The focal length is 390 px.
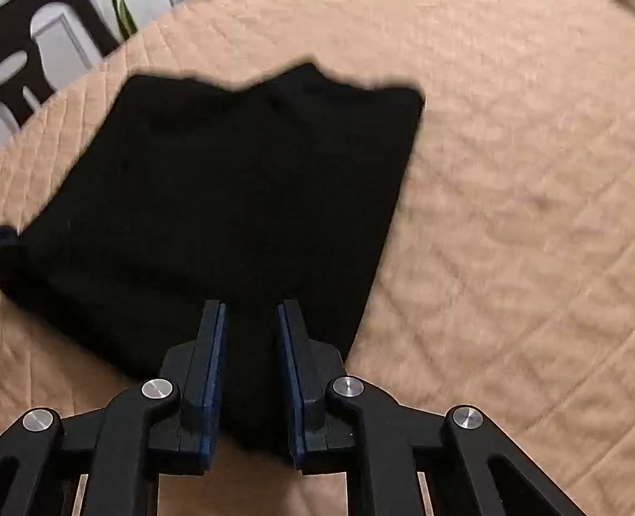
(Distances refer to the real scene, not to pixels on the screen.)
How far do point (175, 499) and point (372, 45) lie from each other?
319mm

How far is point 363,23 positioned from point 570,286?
0.952 feet

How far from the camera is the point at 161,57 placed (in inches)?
14.55

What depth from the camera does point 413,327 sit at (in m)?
0.140

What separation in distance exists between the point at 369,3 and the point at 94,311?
380 mm

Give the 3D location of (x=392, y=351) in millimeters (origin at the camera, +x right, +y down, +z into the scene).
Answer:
(27, 33, 136)

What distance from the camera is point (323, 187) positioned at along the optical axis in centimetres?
15.9

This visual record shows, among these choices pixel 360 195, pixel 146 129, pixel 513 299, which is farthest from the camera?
pixel 146 129

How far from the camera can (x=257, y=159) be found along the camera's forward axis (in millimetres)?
172

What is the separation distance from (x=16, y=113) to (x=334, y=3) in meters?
0.552

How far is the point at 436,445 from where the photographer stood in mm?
72

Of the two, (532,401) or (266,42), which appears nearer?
(532,401)

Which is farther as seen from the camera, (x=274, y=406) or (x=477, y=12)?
(x=477, y=12)

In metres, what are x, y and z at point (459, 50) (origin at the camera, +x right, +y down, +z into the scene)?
(0.113, -0.149, 0.251)

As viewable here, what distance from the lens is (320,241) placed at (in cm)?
14.7

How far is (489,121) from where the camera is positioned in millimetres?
198

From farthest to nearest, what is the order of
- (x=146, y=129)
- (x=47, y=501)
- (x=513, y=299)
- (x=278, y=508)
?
(x=146, y=129) → (x=513, y=299) → (x=278, y=508) → (x=47, y=501)

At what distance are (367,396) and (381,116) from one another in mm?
149

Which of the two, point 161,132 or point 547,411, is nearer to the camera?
point 547,411

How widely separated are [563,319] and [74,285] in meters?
0.201

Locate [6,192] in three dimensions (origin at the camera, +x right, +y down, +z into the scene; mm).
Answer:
(-279, -53, 270)

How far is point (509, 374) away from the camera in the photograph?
0.121m

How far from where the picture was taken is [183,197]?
0.167 meters
